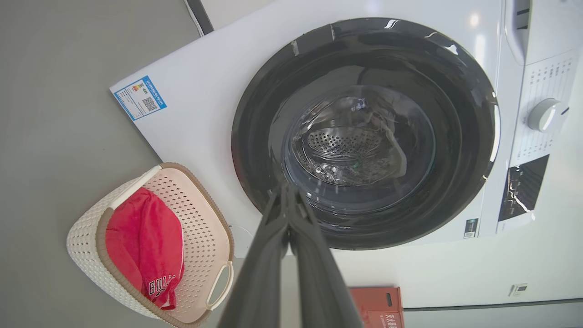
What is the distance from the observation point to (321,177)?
572 mm

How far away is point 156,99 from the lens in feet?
1.51

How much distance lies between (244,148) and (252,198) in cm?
13.4

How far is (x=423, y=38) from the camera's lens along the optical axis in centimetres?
30.8

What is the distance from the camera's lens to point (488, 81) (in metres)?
0.33

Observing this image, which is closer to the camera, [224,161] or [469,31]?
[469,31]

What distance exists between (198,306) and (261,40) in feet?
1.87

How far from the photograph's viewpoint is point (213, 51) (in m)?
0.38

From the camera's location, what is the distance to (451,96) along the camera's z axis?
360 millimetres

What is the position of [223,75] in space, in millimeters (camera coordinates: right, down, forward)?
(-122, -177, 406)

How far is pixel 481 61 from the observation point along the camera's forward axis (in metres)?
0.32

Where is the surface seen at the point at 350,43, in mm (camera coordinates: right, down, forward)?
(87, -188, 324)

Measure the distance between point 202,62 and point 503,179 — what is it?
60.9 centimetres

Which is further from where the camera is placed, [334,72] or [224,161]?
[224,161]

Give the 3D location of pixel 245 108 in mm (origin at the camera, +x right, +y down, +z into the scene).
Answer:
(-80, -116, 400)

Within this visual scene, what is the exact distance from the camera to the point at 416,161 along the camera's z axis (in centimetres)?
48.7

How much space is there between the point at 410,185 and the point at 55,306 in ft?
2.34

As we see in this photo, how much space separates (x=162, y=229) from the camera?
477mm

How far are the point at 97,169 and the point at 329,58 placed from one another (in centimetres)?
48.8

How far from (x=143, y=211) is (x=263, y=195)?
251mm

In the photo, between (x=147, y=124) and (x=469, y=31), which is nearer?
(x=469, y=31)
